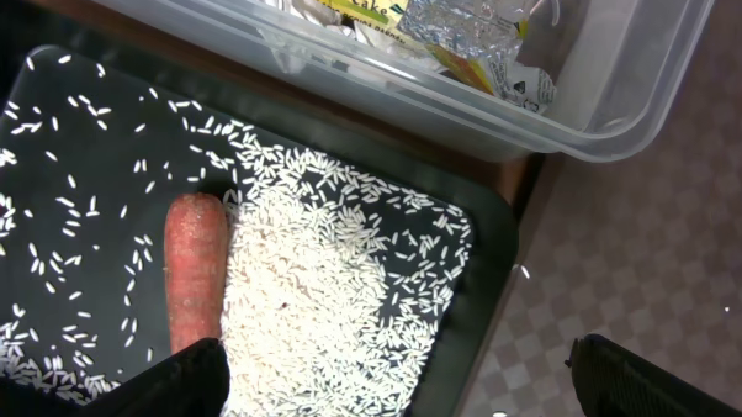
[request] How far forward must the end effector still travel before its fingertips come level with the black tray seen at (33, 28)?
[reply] Around 14.8cm.
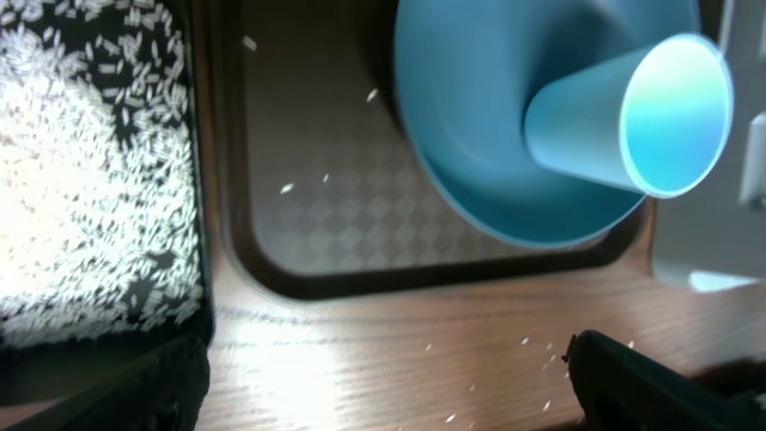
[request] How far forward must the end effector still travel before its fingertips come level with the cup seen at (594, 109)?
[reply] Around 12.6cm.
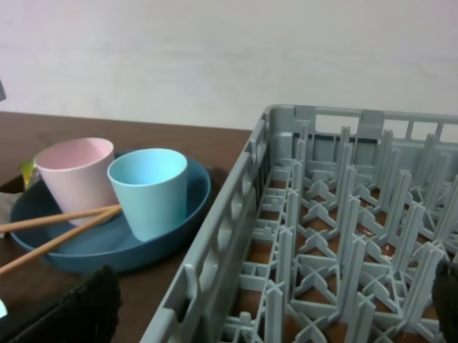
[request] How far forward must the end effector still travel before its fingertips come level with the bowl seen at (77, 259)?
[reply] Around 14.2cm.
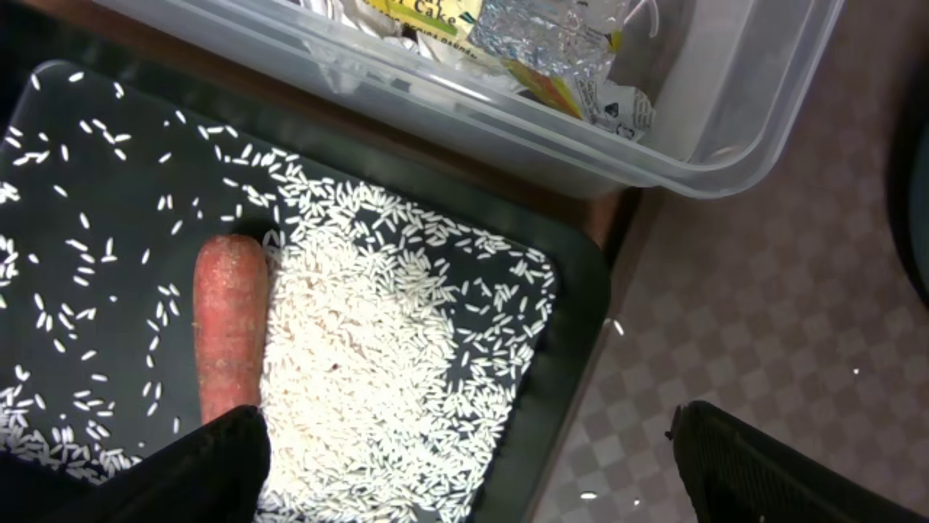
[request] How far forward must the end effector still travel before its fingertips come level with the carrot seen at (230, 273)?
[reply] Around 8.9cm.
